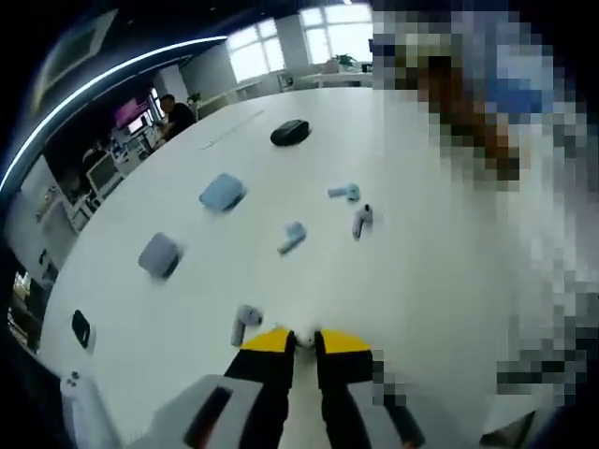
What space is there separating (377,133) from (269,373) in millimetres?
305

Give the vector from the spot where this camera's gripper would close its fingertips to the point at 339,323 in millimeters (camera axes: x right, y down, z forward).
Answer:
(28, 11, 7)

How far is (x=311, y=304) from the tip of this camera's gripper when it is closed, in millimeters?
20

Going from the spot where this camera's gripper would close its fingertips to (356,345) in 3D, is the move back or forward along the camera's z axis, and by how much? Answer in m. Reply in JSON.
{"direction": "back", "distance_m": 0.040}

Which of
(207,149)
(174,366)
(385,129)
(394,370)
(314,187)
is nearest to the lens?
(394,370)

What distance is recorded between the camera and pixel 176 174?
0.994 feet

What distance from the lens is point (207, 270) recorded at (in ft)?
0.577

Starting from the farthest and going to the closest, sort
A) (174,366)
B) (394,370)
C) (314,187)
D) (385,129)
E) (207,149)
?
(207,149), (385,129), (314,187), (174,366), (394,370)

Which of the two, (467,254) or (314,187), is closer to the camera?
(467,254)

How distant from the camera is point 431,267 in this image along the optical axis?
0.138 metres

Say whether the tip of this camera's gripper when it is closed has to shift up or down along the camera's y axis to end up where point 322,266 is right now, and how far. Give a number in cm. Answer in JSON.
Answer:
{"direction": "up", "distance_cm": 2.7}

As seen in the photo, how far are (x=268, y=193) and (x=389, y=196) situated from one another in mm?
131

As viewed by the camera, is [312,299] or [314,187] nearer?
[312,299]

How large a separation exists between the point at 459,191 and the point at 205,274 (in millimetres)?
288

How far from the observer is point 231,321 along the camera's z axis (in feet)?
0.475

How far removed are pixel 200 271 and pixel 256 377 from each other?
5.67 inches

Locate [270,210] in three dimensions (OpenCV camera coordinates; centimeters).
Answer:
(-3.5, -2.7, 20.0)

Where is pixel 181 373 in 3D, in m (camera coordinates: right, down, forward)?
(-0.112, 0.124, 0.121)

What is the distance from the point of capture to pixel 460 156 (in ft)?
0.657

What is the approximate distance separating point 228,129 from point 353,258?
0.377 metres

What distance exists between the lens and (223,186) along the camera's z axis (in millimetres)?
225

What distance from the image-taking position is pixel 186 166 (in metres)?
0.308

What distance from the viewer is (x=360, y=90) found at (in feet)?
1.234

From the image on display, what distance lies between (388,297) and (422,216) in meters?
0.087

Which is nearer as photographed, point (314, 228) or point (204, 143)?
point (314, 228)

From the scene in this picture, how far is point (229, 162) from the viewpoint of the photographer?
0.897 ft

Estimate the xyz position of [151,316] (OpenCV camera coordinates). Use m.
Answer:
(-0.170, 0.088, 0.157)
